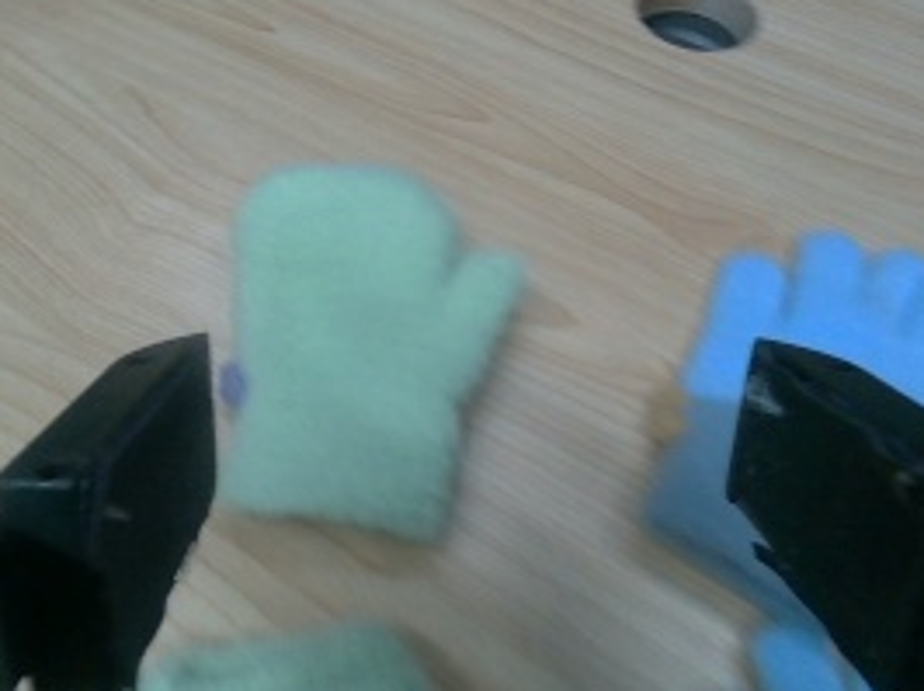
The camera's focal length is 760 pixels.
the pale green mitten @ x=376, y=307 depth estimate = 21.2cm
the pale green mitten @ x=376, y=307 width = 7.1cm
